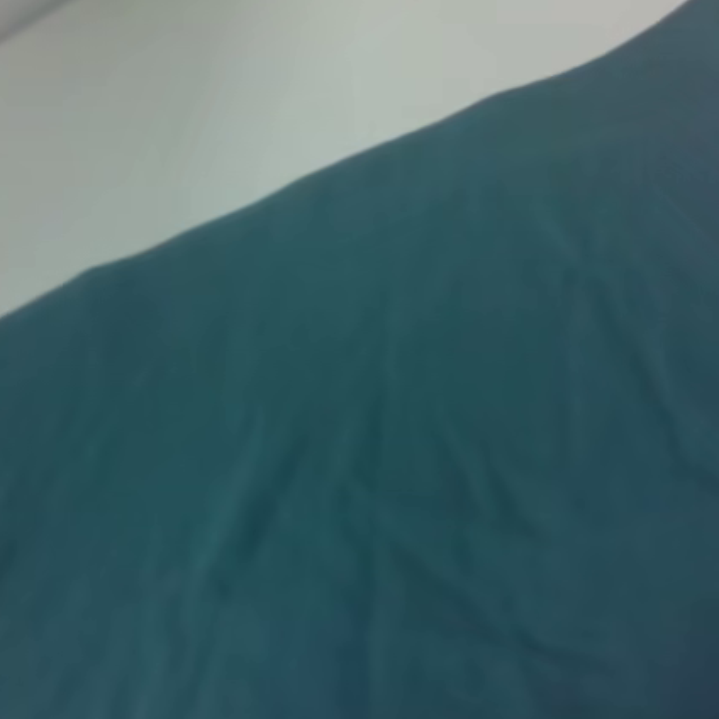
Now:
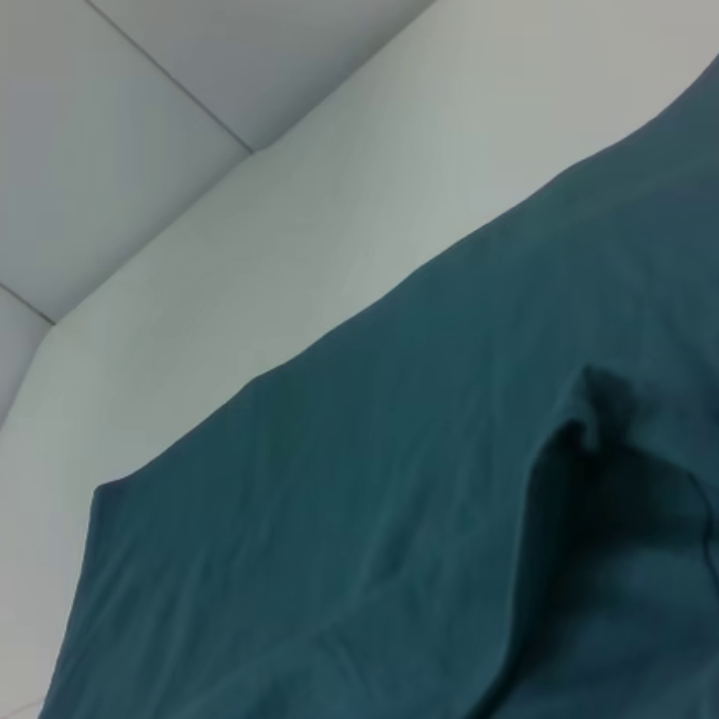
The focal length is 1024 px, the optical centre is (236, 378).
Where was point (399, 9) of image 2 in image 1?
out of view
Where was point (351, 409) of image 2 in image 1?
[208, 333]
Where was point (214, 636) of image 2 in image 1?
[19, 580]
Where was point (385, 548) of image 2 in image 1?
[243, 515]
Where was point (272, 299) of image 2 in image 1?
[113, 174]
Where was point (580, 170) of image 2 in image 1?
[506, 103]
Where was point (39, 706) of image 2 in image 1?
out of view
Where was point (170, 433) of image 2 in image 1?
out of view
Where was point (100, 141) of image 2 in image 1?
out of view
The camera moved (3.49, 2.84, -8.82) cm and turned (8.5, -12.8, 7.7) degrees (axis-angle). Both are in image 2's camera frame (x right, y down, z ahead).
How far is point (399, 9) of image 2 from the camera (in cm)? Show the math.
Same point in image 1: out of view, so can't triangulate
Estimated depth ≈ 90.0 cm
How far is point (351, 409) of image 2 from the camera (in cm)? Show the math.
Same point in image 1: (208, 333)
Lens distortion: small
Without the rotation = (208, 333) rotated by (-8.5, 12.8, -7.7) degrees = (444, 475)
Parallax in x = 444 − 351 = 93 px
Pixels from centre = 444 − 236 = 208 px
Depth = (focal length × move right − pixels from centre × move ahead) ÷ parallax = (1024 × 3.49 − 208 × (-8.82)) ÷ 93 = (3573.76 − (-1834.56)) ÷ 93 = 5408.32 ÷ 93 = 58.2 cm
